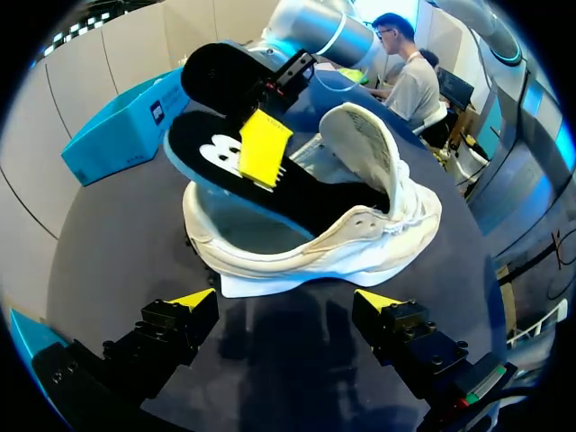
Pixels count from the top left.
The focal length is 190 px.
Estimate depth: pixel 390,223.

120 millimetres

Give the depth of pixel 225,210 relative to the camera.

131 millimetres

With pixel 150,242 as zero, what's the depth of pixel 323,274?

-61 millimetres

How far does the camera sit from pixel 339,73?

697 millimetres

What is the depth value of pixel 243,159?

91 millimetres

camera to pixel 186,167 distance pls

69 millimetres

